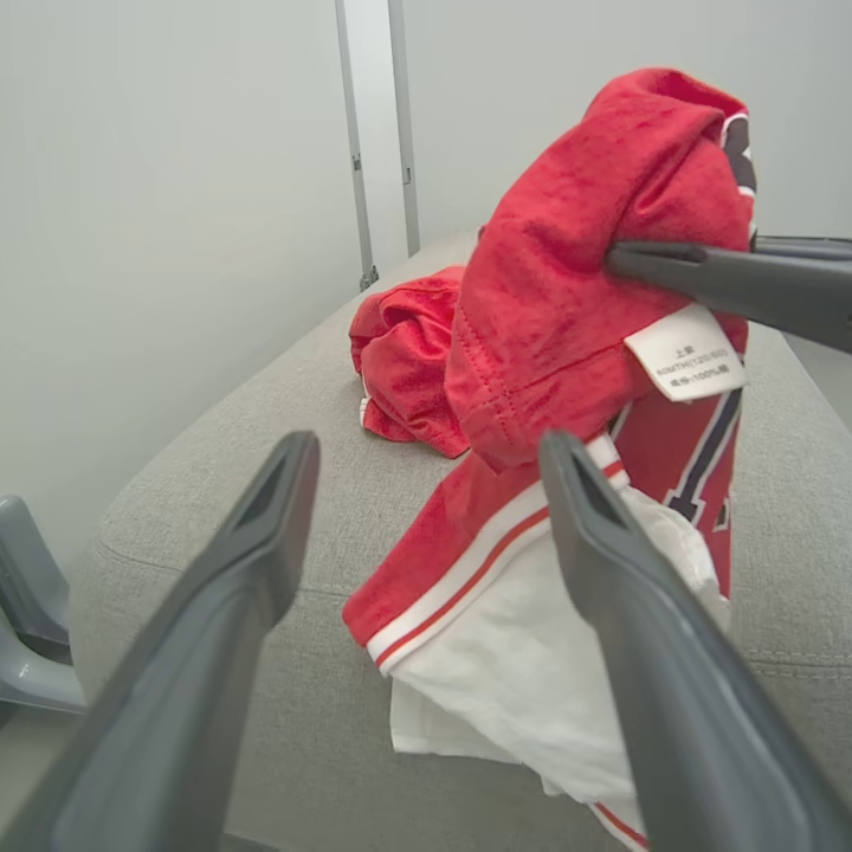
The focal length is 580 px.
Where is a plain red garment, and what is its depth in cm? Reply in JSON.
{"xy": [401, 323], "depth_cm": 37.8}
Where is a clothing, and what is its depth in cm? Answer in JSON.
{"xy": [638, 179], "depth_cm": 17.2}
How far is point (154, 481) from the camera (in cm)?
41.5
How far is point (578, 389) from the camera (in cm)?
17.7
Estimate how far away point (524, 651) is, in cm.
22.0
